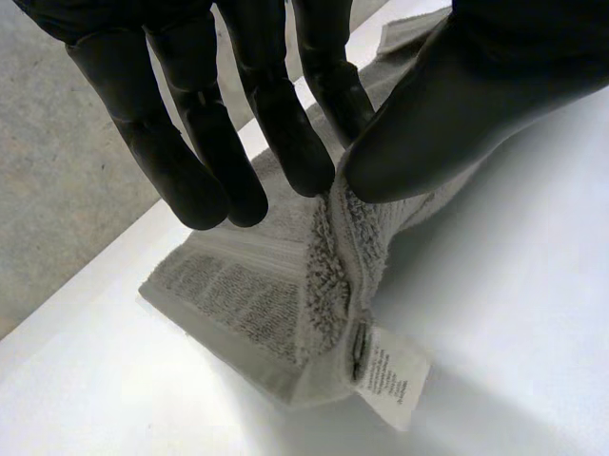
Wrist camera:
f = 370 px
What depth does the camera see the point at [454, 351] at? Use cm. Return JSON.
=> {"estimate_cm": 18.4}
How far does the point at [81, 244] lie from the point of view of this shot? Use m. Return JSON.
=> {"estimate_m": 0.606}
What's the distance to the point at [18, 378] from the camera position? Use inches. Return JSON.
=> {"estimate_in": 17.0}
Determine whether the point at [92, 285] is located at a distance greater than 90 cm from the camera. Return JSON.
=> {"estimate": false}
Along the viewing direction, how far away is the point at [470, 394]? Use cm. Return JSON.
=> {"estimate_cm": 16.7}
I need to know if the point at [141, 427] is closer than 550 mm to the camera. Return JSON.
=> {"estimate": true}
